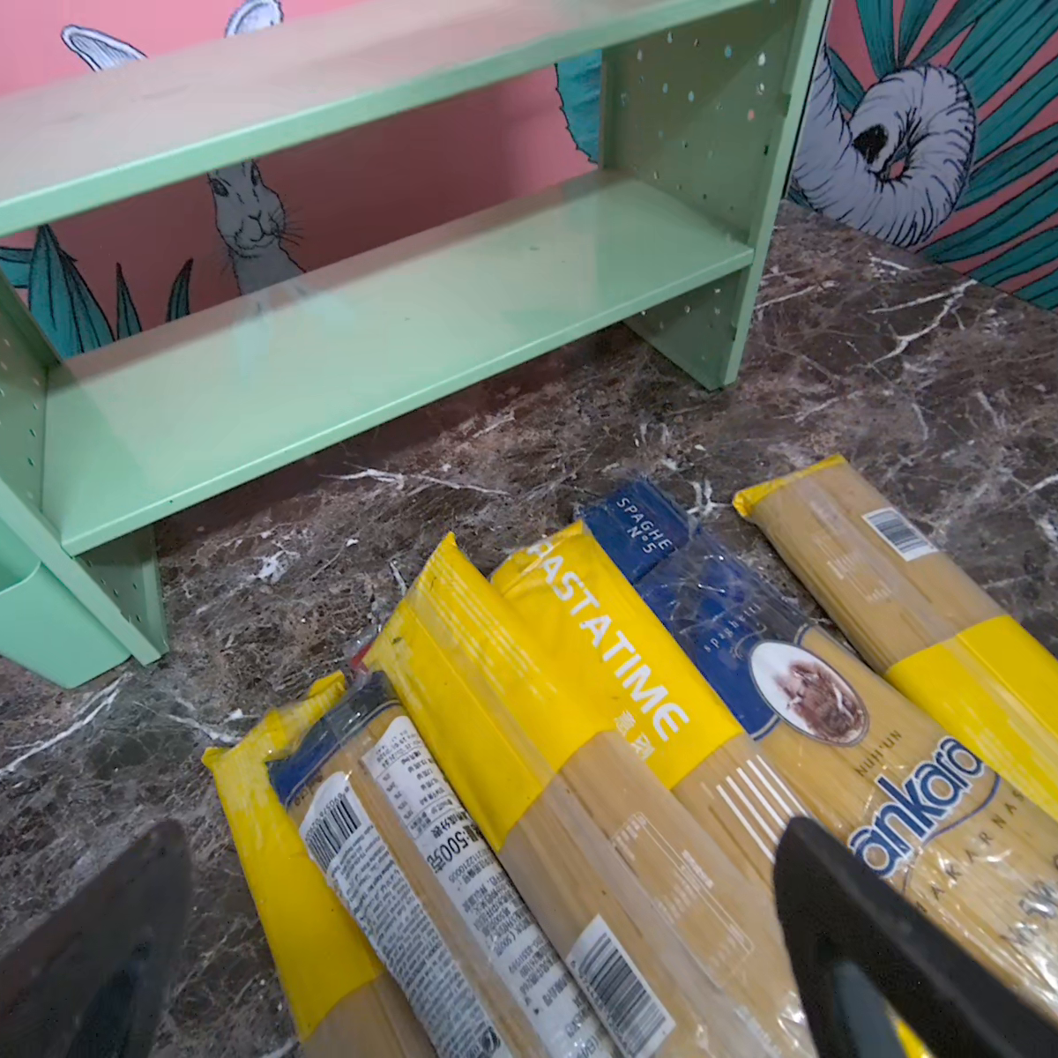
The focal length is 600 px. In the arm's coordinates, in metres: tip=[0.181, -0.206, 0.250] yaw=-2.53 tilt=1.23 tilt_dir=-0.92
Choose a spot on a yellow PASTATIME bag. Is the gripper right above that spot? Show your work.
Yellow PASTATIME bag: at (927, 626)
Where the gripper would land: (521, 1008)
Error right in the picture ≈ 0.238 m
Error up in the picture ≈ 0.158 m
Picture right, in the arm's axes = (cos(yaw), sin(yaw)) = (cos(-2.53), sin(-2.53)) = (-0.819, -0.574)
Picture up, in the arm's axes = (-sin(yaw), cos(yaw)) = (0.574, -0.819)
Move = error right · picture right + error up · picture up = 0.238 · (-0.819, -0.574) + 0.158 · (0.574, -0.819) = (-0.104, -0.266) m
New position = tip + move = (0.181, -0.206) + (-0.104, -0.266) = (0.077, -0.472) m
Length of the move = √((-0.104)² + (-0.266)²) = 0.286 m
Lined up (within 0.02 m)? 0.286 ≥ 0.02, so no
